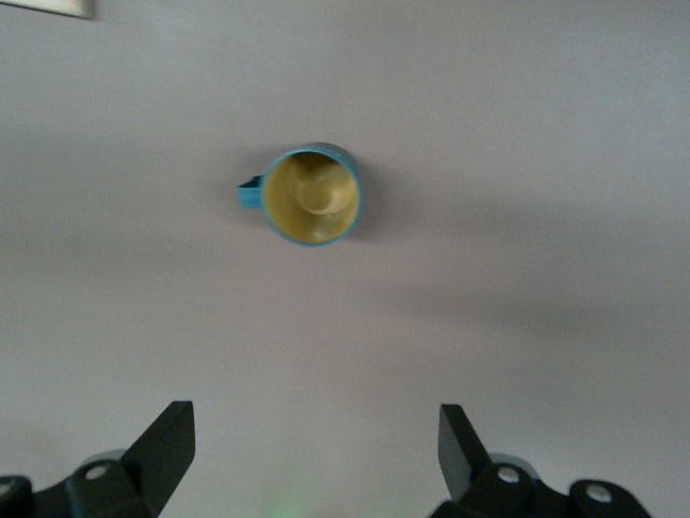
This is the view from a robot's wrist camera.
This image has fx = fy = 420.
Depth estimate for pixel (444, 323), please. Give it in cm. About 47.7cm.
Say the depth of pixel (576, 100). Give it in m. 0.391m from the camera.
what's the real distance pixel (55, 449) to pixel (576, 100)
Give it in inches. My estimate is 30.3in.
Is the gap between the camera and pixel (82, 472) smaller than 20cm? Yes.
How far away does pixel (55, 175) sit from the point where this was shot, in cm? It's roughly 44.2cm from the lens.
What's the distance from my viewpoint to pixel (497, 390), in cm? Depth: 50.4cm.
